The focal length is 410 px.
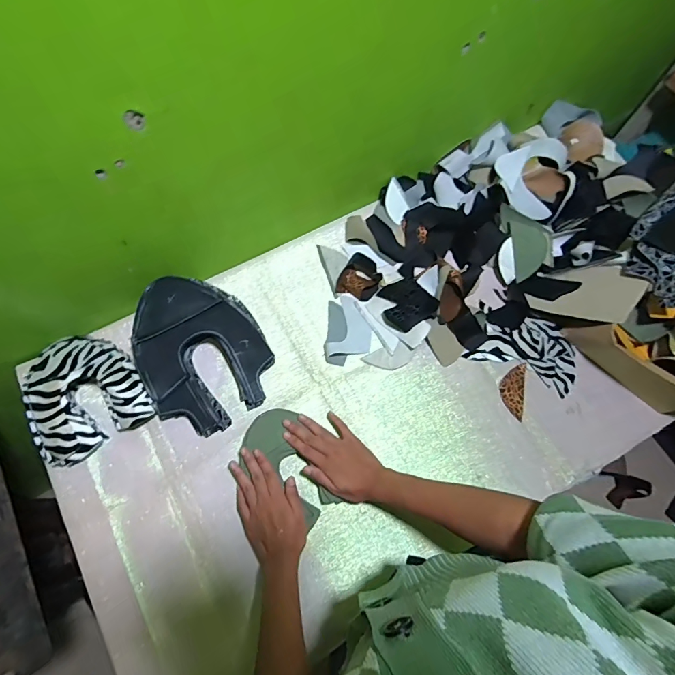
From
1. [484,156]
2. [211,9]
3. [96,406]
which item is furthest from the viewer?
[484,156]

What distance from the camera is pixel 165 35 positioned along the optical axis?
1.297ft

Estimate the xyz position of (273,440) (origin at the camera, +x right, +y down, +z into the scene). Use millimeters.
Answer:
(-99, 157, 625)

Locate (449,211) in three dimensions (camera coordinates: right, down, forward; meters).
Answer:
(0.215, -0.241, 0.783)

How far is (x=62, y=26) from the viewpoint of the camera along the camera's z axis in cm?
33.5

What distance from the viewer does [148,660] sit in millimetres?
550

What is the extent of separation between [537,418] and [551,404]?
34 millimetres

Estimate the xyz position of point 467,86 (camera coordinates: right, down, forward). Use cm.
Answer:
(21.6, -41.7, 68.0)

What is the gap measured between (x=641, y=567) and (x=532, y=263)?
21.68 inches

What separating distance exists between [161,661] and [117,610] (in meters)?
0.091

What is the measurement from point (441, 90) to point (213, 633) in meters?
0.894

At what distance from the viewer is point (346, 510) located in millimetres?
634

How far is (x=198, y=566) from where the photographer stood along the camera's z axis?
1.954 ft

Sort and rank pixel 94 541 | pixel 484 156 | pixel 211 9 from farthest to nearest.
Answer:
pixel 484 156 → pixel 94 541 → pixel 211 9

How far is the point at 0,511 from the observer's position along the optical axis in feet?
2.033

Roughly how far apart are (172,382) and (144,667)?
38.2 centimetres

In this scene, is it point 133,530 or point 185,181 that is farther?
point 133,530

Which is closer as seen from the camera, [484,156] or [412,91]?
[412,91]

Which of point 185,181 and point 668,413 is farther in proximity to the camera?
point 668,413

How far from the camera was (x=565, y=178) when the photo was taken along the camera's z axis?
730mm

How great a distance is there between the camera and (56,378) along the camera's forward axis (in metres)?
0.608

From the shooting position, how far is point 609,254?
0.698 metres

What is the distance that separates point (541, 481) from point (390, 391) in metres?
0.277
